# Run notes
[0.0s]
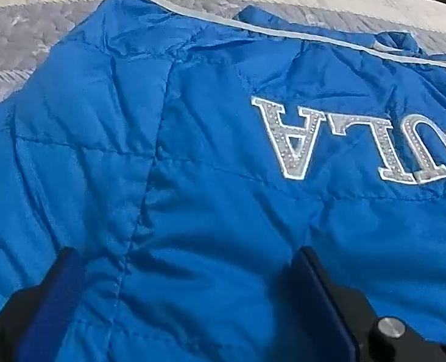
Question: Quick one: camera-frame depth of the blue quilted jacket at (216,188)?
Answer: It's 13.1 centimetres away.

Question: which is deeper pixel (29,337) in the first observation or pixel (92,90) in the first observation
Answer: Pixel (92,90) in the first observation is deeper.

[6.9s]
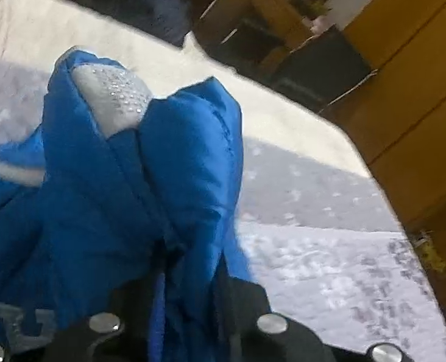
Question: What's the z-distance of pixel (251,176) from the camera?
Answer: The depth is 46.9 centimetres.

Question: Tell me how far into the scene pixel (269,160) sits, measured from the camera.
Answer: 53.0 centimetres.

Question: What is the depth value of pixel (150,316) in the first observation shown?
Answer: I'd say 10.5 centimetres.

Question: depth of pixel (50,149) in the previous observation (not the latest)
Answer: Maybe 13.6 centimetres.

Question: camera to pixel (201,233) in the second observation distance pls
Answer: It's about 10.4 centimetres away.

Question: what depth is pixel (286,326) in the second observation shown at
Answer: 7.6 centimetres, roughly.

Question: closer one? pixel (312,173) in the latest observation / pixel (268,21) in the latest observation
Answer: Pixel (312,173) in the latest observation is closer.

